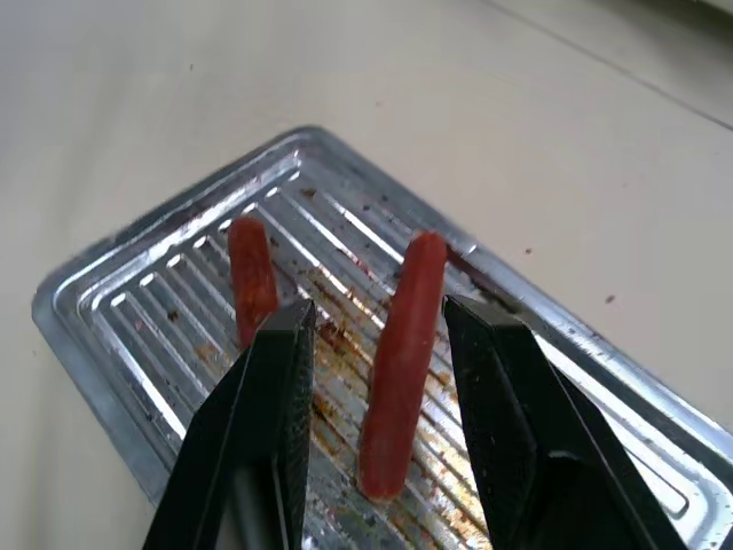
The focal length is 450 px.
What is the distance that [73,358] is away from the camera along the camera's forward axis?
0.492 feet

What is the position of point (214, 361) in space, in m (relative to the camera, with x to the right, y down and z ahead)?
(-0.050, 0.029, 0.155)

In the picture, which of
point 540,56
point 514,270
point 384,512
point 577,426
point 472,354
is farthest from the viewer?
point 540,56

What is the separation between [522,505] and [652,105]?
0.766ft

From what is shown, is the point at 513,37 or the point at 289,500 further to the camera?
the point at 513,37

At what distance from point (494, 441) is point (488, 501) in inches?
0.46

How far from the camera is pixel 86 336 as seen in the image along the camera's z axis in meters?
0.156

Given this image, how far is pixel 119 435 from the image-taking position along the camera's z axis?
13.8 centimetres

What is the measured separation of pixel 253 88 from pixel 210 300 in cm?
11.9

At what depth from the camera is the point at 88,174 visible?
19.8 cm

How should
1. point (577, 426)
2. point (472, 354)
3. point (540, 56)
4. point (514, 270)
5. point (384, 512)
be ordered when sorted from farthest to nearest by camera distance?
point (540, 56) > point (514, 270) > point (384, 512) > point (472, 354) > point (577, 426)

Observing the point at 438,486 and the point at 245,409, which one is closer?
the point at 245,409

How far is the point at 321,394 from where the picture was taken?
154 millimetres

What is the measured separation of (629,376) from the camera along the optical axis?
5.90 inches

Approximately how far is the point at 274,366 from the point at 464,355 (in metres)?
0.037

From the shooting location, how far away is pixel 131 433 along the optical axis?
0.454 ft

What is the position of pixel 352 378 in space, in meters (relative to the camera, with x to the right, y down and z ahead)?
(-0.002, 0.035, 0.156)

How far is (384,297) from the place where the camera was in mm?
168

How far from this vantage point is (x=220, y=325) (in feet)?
0.529

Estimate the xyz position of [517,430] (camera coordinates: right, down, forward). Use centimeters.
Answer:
(2.2, 2.1, 6.1)

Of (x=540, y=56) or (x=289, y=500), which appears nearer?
(x=289, y=500)

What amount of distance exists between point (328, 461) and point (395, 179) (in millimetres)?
125

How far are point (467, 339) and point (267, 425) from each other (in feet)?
0.135
